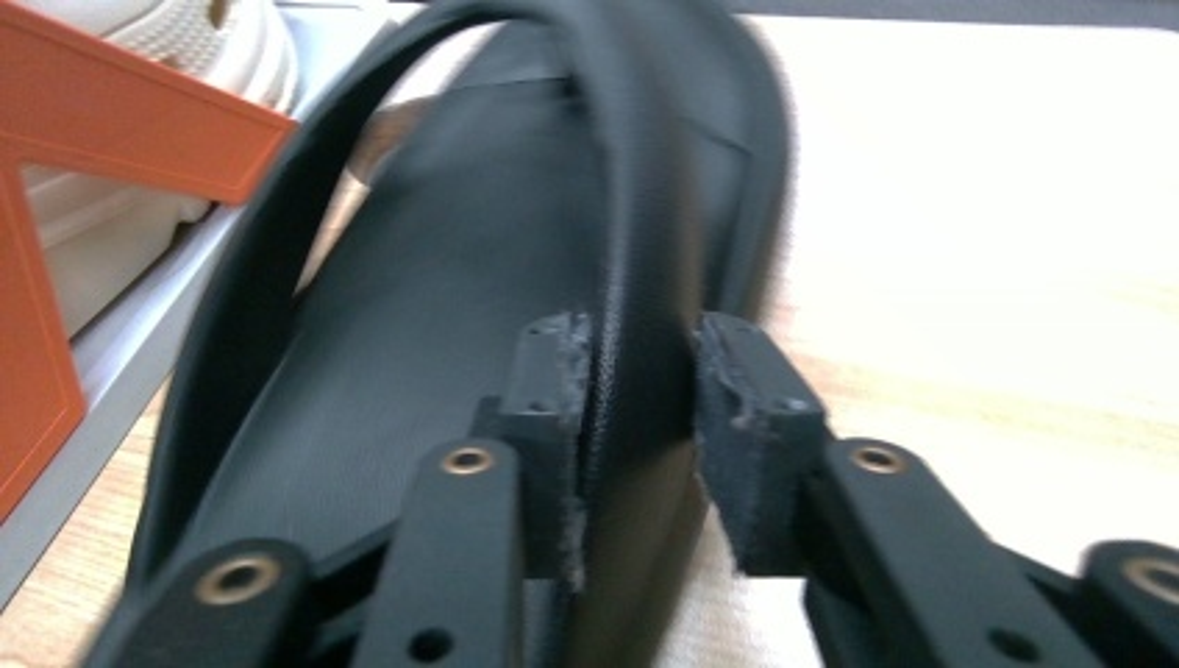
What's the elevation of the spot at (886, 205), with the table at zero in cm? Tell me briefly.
Relative to the table, the height of the spot at (886, 205) is 0.0cm.

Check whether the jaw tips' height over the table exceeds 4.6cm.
No.

